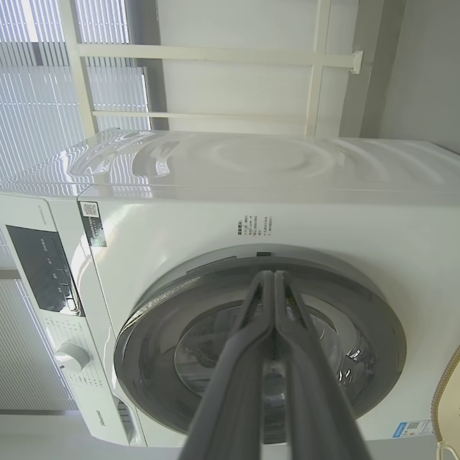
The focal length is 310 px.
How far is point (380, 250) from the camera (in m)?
0.46
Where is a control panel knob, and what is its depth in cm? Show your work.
Position in the image: (71, 355)
Edge pixels: (56, 351), (85, 365)
Size in the image = sqrt((85 - 56)^2 + (365 - 351)^2) = 32 px
Actual size ≈ 5.2 cm
Depth = focal length * actual size / size in the image = 310 * 5.2 / 32 = 50.4 cm
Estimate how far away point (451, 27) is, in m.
0.74
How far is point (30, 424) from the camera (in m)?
1.92
